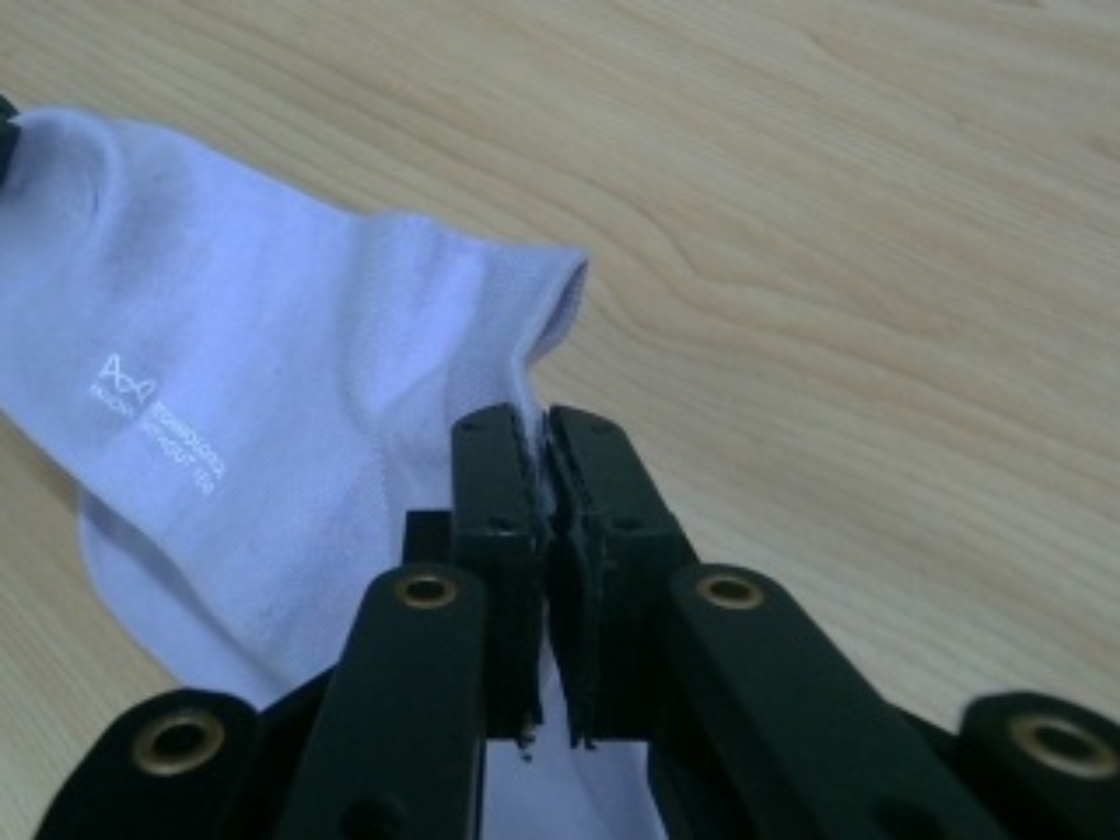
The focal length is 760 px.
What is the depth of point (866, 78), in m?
0.249
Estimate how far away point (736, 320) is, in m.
0.213
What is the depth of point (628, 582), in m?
0.074
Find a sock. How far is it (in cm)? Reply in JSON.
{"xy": [236, 341], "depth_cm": 16.2}
